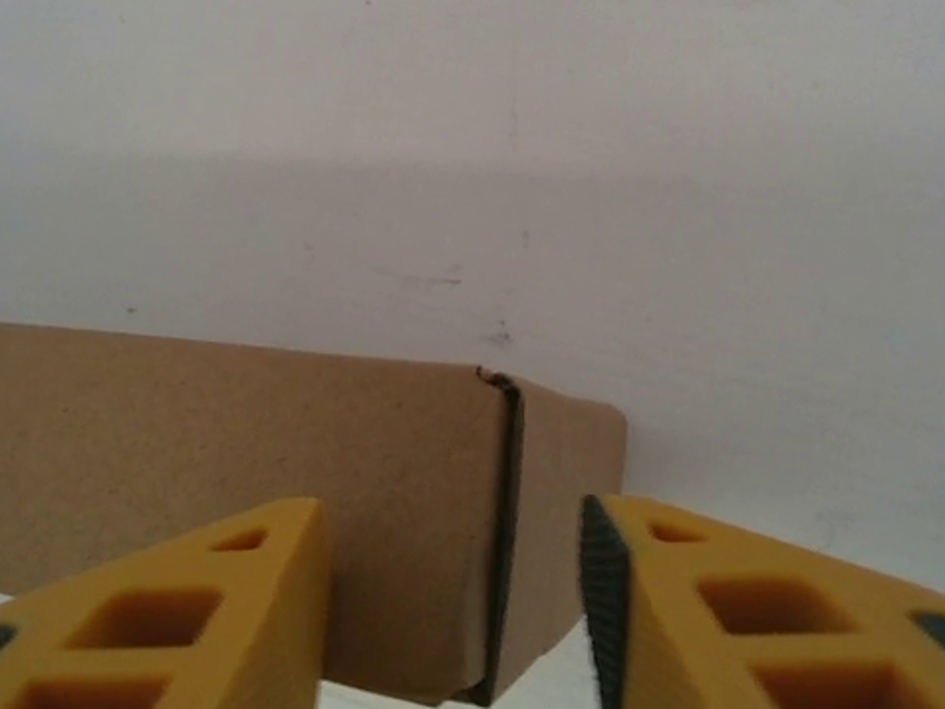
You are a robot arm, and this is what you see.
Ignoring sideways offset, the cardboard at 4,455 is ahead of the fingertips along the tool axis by one inch.
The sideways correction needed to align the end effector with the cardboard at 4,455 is three inches to the left.
